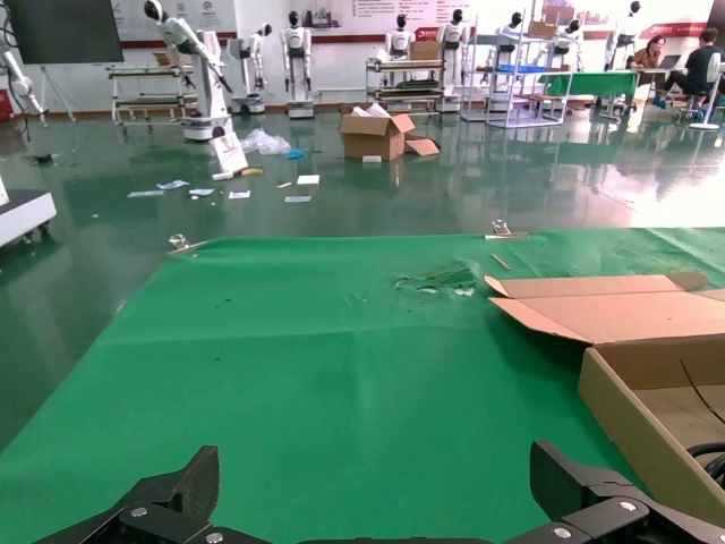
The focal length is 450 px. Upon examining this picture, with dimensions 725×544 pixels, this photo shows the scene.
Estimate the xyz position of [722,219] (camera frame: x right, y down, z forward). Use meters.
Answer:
(2.287, -0.318, 2.770)

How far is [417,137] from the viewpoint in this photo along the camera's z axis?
455.7 centimetres

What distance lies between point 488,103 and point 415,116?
0.86 m

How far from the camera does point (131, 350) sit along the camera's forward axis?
1.633 feet

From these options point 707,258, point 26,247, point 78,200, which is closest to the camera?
point 707,258

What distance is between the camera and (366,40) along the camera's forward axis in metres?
5.24

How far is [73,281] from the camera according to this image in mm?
2166

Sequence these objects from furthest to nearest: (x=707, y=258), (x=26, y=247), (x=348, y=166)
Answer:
(x=348, y=166) > (x=26, y=247) > (x=707, y=258)

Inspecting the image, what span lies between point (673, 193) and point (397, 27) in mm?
3534

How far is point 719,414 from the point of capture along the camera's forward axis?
15.29 inches

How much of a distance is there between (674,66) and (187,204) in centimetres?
542.1

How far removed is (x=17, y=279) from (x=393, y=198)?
2.27 metres

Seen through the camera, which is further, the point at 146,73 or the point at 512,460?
the point at 146,73

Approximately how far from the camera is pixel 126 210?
9.958 ft

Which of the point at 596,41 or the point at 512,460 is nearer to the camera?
the point at 512,460

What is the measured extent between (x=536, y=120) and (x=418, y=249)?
5007mm

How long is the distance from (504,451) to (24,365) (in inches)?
72.70

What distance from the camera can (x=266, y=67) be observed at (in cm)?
545.0

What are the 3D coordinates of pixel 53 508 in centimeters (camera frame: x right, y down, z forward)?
(-22.4, 17.5, 32.2)

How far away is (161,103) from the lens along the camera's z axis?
5.17 metres

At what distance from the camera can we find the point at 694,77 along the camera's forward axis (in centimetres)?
473.0

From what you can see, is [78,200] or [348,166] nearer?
[78,200]

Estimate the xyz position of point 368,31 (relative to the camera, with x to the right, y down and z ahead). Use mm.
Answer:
(110, -2807, 5198)
